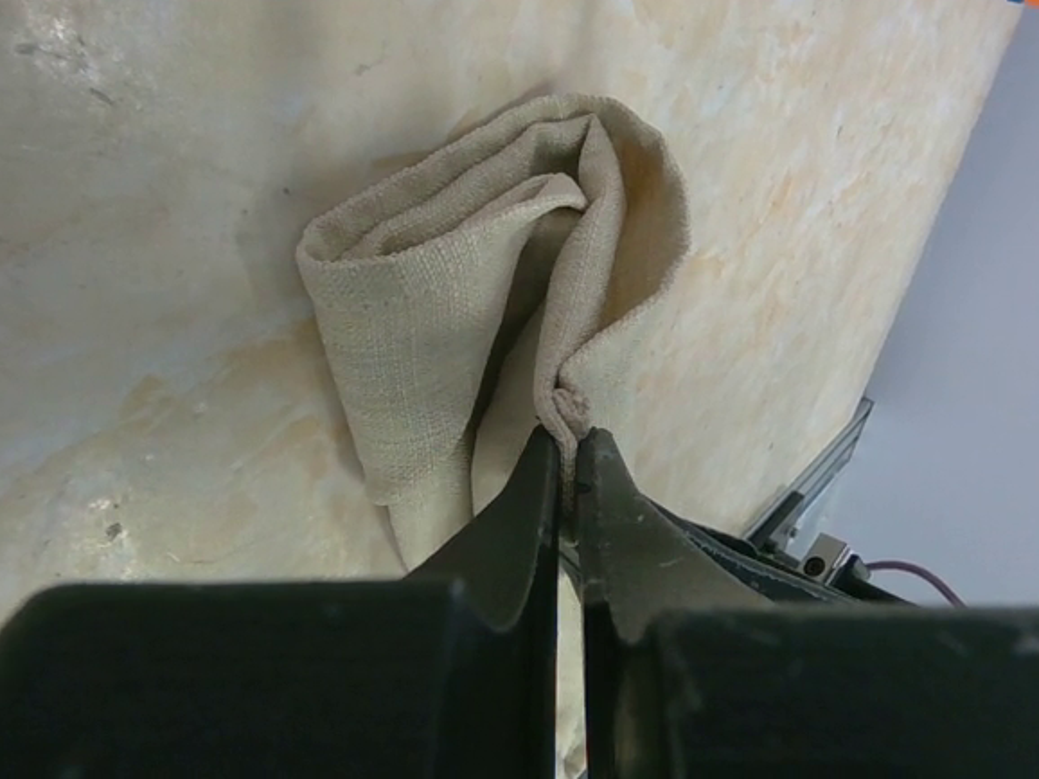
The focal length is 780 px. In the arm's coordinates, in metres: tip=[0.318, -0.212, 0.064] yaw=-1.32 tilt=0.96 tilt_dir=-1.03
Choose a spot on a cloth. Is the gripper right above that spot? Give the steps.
Cloth: pixel (489, 270)
Where the gripper would land: (465, 392)
Offset right in the image ~ 0.004 m
Offset up in the image ~ 0.029 m
Image right, in the arm's axes = (cos(yaw), sin(yaw)) = (cos(-1.32), sin(-1.32)) = (0.248, -0.969)
Image up, in the arm's axes = (-sin(yaw), cos(yaw)) = (0.969, 0.248)
Move = offset right * image right + offset up * image up = 0.004 * (0.248, -0.969) + 0.029 * (0.969, 0.248) = (0.029, 0.003) m
New position = tip + move = (0.318, -0.212) + (0.029, 0.003) = (0.347, -0.209) m
Distance to move = sqrt(0.029**2 + 0.003**2) = 0.029 m
Lined up (within 0.02 m)? 0.029 >= 0.02, so no
